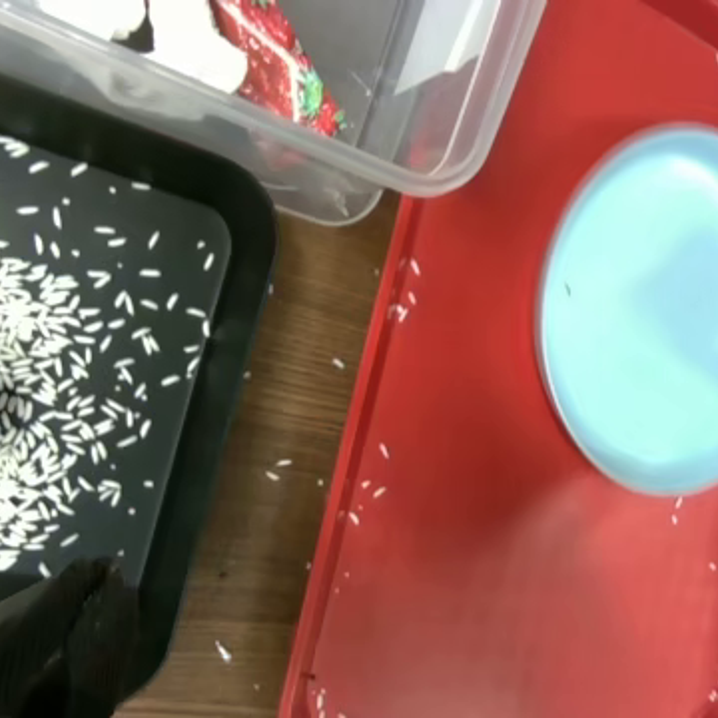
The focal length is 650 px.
gripper lateral delta to the tray @ (529, 591): right by 4.4 centimeters
